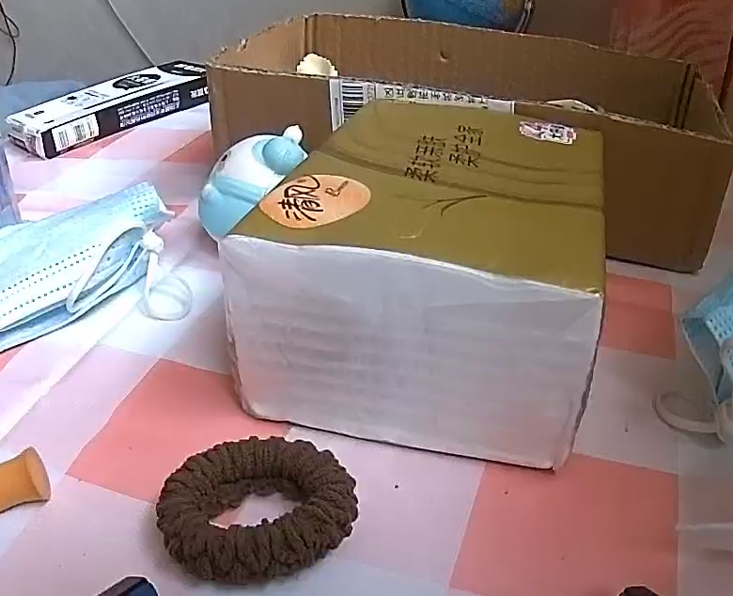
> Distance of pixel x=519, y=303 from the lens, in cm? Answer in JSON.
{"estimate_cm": 15.9}
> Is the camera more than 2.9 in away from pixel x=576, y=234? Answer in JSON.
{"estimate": true}
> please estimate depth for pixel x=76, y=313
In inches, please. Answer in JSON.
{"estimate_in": 9.6}
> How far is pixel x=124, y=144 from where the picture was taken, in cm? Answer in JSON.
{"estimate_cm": 42.8}
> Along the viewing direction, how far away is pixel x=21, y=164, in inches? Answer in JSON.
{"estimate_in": 16.2}
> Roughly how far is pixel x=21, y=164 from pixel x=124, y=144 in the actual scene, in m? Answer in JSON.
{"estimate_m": 0.070}
